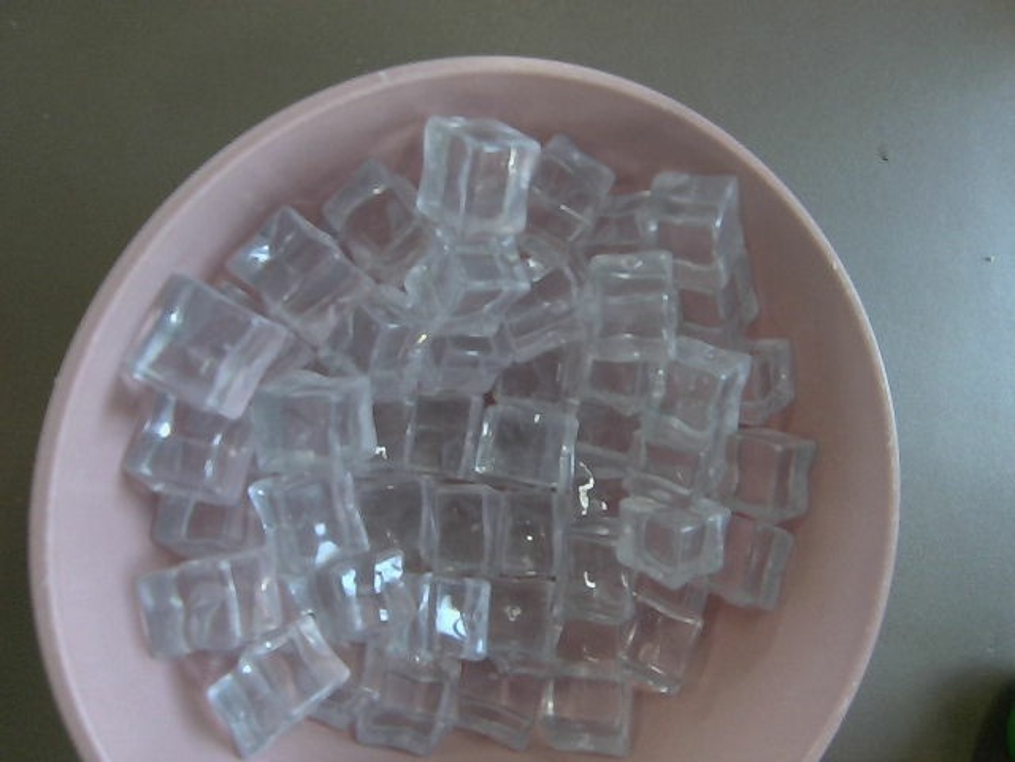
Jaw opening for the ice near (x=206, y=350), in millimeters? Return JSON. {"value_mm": 25}
